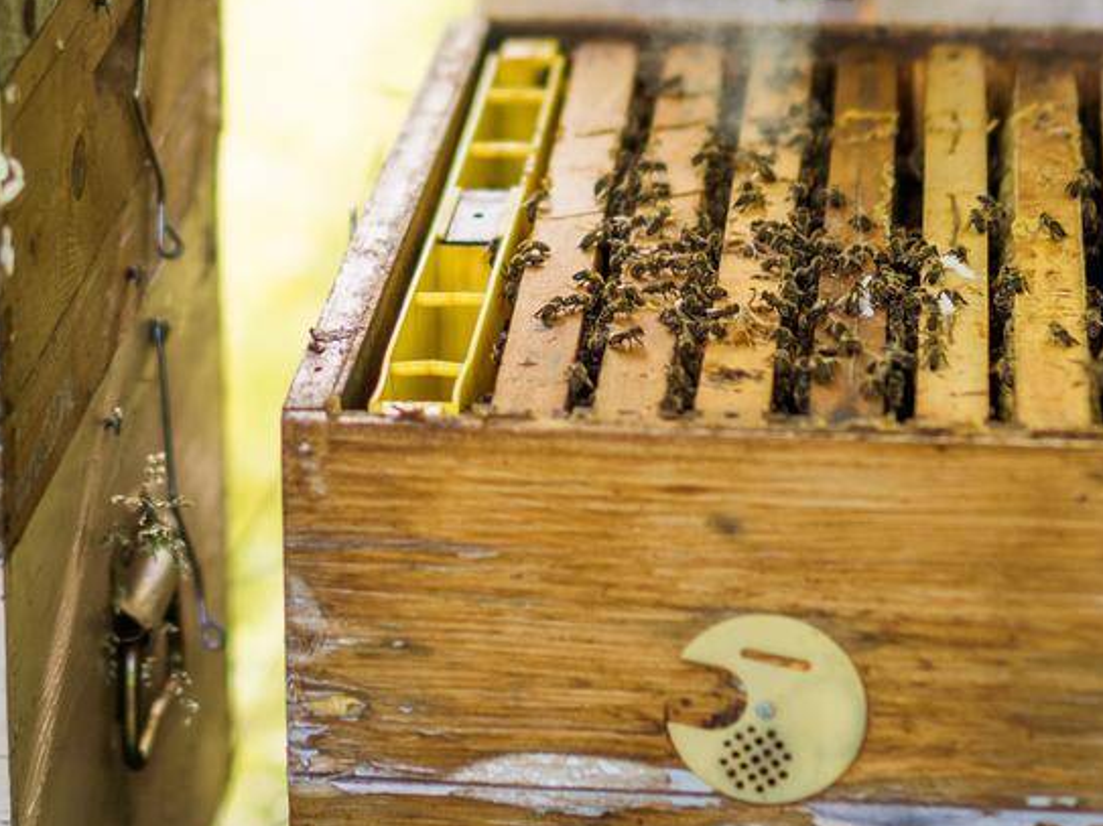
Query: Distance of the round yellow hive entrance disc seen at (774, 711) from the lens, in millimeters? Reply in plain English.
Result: The camera is separated from the round yellow hive entrance disc seen at (774, 711) by 1883 mm.
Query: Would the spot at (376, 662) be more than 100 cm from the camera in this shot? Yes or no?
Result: Yes
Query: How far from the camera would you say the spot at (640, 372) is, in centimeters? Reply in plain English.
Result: The camera is separated from the spot at (640, 372) by 193.9 cm.
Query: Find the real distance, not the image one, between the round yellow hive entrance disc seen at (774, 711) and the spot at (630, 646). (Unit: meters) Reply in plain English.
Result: As the crow flies, the round yellow hive entrance disc seen at (774, 711) to the spot at (630, 646) is 0.065 m.
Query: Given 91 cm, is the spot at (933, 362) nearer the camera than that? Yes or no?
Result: No
